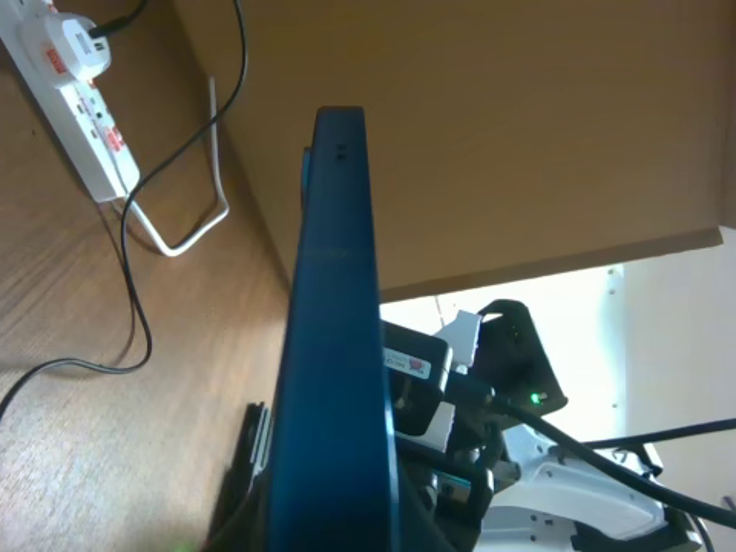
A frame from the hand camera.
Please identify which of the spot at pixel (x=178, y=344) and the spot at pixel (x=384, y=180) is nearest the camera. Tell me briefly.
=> The spot at pixel (x=178, y=344), by the look of it.
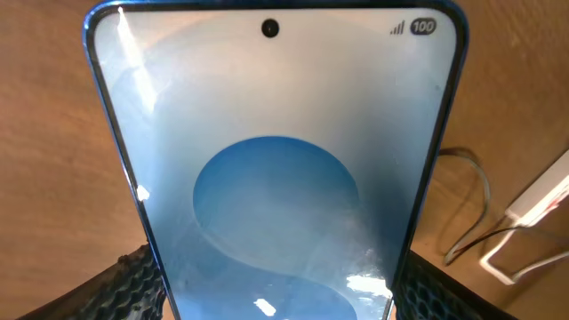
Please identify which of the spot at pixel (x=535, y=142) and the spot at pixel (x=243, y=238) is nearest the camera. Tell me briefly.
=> The spot at pixel (x=243, y=238), by the look of it.
